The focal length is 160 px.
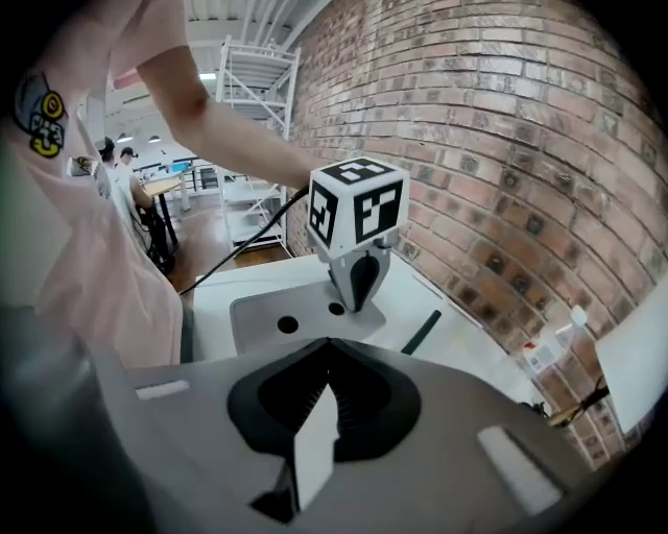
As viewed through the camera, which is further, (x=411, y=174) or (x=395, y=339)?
(x=411, y=174)

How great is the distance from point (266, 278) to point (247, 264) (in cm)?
132.5

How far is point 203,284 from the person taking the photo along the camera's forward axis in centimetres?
30.2

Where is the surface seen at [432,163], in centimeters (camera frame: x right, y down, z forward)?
(27.4, -27.6, 34.8)

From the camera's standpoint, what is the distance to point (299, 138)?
98.6cm

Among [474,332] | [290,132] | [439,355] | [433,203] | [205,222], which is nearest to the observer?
[439,355]

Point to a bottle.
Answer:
(553, 343)

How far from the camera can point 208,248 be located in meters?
1.653

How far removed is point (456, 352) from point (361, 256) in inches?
11.78

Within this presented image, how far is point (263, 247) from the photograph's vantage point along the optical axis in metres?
1.694

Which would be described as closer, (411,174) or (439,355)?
(439,355)

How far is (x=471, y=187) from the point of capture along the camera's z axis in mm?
284

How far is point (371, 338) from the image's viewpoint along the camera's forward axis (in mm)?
275

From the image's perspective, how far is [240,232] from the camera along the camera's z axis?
1588 millimetres

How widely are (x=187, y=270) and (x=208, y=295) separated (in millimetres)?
1671

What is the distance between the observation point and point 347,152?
622 millimetres

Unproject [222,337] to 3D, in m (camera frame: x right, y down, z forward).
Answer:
(-0.190, 0.128, 0.226)

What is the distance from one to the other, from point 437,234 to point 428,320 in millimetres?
244
